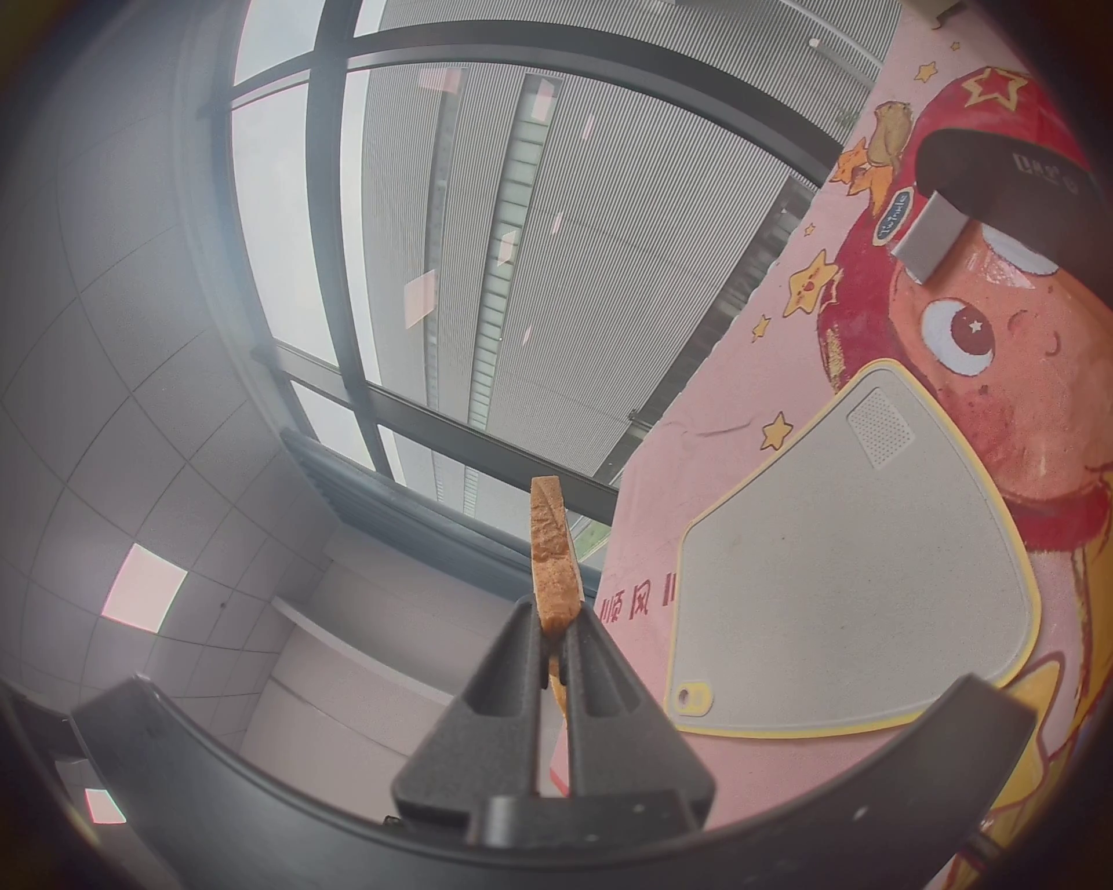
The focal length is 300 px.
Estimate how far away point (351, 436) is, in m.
1.881
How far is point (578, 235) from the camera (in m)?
0.716
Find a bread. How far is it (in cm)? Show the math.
Position in the image: (556, 558)
Edge pixels: (532, 560), (575, 555)
Span in pixels = √((575 - 532)² + (560 - 555)²) = 43 px
Actual span ≈ 1.4 cm
Depth = focal length · actual span / span in pixels = 300 · 1.4 / 43 = 9.8 cm
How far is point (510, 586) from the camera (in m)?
2.318
